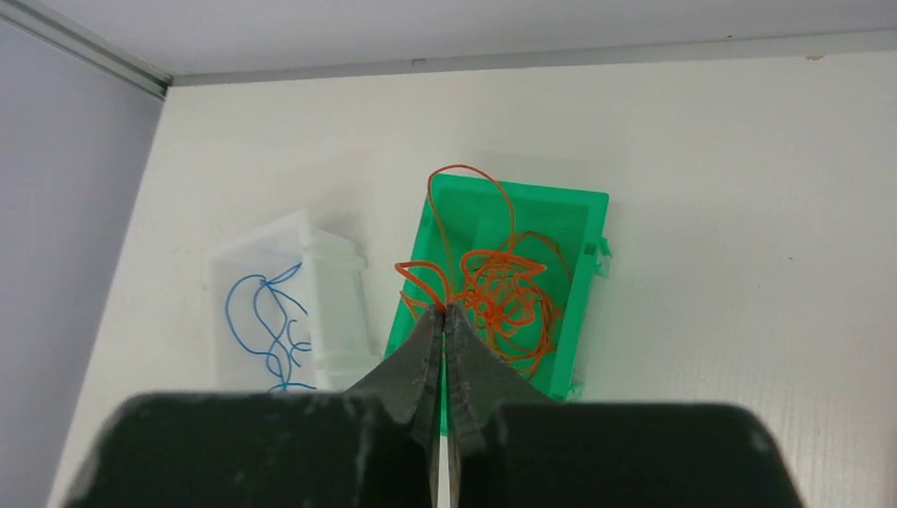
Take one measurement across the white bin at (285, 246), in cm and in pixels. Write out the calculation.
Physical span ~ 13.0 cm
Edge pixels: (210, 307), (362, 297)
Span in the image = sqrt((362 - 210)**2 + (307 - 297)**2) = 152 px
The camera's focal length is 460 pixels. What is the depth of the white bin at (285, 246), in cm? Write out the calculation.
Depth = focal length * physical span / span in the image = 460 * 13.0 / 152 = 39.3 cm
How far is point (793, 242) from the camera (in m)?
0.293
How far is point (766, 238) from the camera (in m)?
0.299
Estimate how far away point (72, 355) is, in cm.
57.8
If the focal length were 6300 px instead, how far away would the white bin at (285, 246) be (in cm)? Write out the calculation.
Depth = focal length * physical span / span in the image = 6300 * 13.0 / 152 = 538.8 cm
